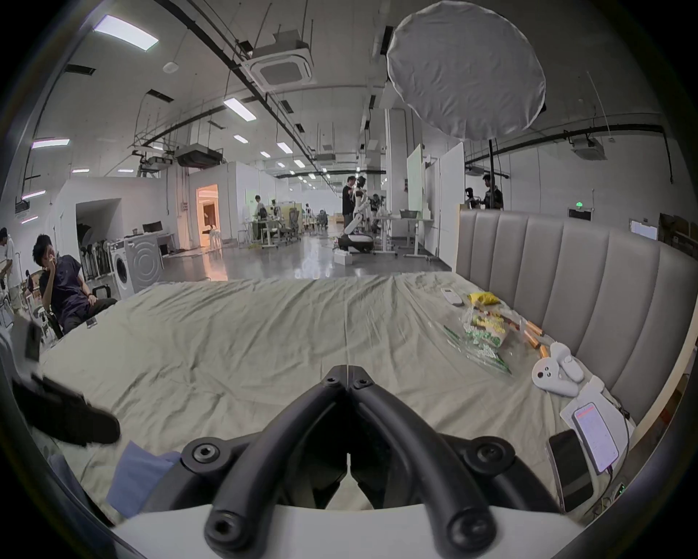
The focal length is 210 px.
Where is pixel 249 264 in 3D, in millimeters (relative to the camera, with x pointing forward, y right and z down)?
(3728, -1941, -292)

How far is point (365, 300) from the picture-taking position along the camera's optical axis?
767mm

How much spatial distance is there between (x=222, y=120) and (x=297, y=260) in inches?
230.50

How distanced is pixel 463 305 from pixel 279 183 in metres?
7.671

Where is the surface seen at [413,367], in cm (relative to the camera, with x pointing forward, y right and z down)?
(41.5, 14.1, 19.2)

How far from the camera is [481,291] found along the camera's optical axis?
2.504 ft

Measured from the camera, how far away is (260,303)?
744mm

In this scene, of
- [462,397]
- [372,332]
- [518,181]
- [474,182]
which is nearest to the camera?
[462,397]

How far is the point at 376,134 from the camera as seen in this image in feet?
19.877

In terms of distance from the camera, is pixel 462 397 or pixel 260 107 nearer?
pixel 462 397

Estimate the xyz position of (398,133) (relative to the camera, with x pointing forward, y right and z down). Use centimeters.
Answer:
(496.6, 143.2, -428.6)

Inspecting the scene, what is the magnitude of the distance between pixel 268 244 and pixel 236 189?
8.945ft

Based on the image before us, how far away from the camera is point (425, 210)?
349.4 cm

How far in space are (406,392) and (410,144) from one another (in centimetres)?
656.2

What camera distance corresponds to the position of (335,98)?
484.4 centimetres

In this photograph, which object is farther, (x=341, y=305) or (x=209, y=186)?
(x=209, y=186)

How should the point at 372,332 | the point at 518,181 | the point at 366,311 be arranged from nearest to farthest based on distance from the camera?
the point at 372,332
the point at 366,311
the point at 518,181

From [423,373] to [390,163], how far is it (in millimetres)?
6039

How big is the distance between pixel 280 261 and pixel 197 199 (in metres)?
5.308

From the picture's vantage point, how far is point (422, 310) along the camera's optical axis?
0.665 metres

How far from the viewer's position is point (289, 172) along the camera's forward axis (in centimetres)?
692.7

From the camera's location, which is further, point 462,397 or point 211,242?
point 211,242

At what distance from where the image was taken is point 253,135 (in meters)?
5.686
